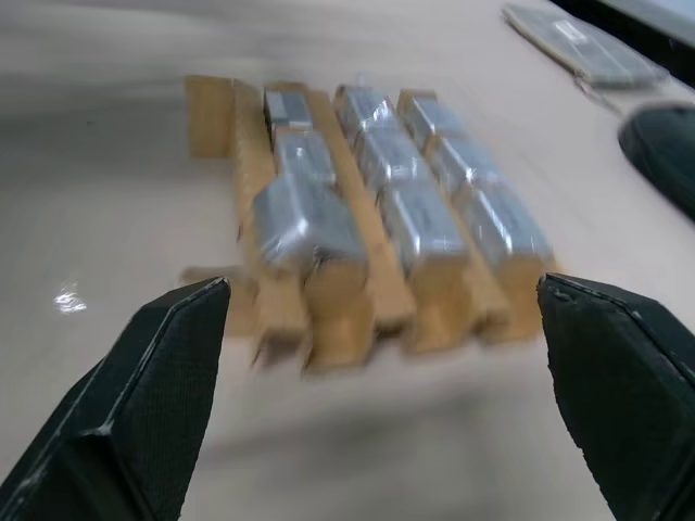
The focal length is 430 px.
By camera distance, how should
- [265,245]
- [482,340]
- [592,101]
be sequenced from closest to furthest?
[265,245], [482,340], [592,101]

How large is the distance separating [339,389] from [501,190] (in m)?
0.13

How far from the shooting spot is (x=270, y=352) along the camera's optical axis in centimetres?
18.0

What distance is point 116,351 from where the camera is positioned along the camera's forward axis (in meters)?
0.07

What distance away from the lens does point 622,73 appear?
0.47 meters

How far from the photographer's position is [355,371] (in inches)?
7.25

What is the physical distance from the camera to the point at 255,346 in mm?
181

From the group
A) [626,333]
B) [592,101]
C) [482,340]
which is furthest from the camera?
[592,101]

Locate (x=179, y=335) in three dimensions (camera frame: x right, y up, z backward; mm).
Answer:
(-27, -14, -73)

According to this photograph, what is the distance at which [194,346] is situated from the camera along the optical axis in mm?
79

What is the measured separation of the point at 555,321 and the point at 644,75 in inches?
20.16

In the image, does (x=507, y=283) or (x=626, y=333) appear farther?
(x=507, y=283)

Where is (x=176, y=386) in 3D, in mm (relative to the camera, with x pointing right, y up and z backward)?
(-27, -22, -71)

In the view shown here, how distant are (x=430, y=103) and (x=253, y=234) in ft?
0.54

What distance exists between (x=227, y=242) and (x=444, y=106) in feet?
0.54

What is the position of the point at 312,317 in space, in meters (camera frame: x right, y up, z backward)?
(-0.012, -0.026, -0.178)

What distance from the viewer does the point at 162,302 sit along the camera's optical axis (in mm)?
78

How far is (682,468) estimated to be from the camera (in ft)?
0.19

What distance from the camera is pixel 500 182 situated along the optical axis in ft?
0.75

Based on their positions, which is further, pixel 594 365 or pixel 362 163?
pixel 362 163

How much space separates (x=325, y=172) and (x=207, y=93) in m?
0.09

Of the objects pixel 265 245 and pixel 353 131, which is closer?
pixel 265 245

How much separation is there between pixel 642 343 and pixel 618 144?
415mm
